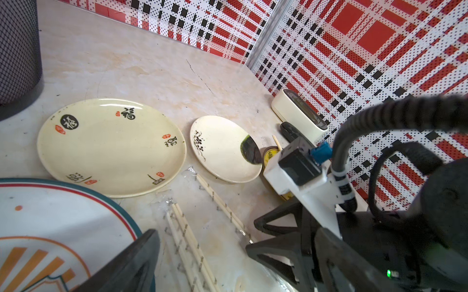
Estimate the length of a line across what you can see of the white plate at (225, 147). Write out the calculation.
Actual size ~ 14.8 cm
Edge pixels: (195, 121), (255, 177)
Apparent size = sqrt((255 - 195)**2 + (177 - 121)**2) = 82 px
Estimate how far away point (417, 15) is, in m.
0.456
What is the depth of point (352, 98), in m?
0.578
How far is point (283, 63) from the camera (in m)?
0.727
